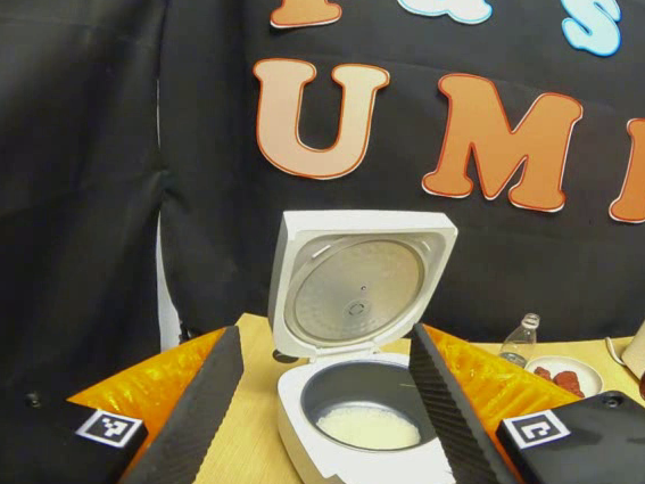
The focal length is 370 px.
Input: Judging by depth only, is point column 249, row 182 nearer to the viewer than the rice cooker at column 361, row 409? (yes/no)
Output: no
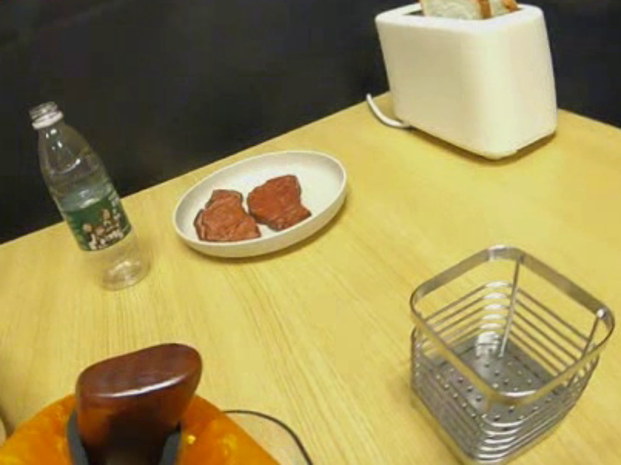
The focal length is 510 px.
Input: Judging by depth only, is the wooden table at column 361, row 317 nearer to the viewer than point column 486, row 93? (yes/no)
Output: yes
